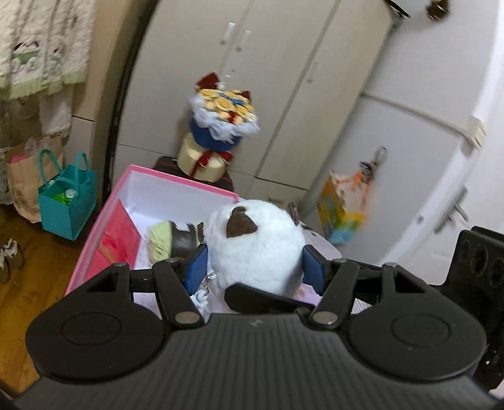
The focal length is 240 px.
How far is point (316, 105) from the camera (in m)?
1.069
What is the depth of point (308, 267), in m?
0.129
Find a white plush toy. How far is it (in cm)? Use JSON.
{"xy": [254, 242], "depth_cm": 13.5}
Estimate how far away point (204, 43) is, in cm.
78.9
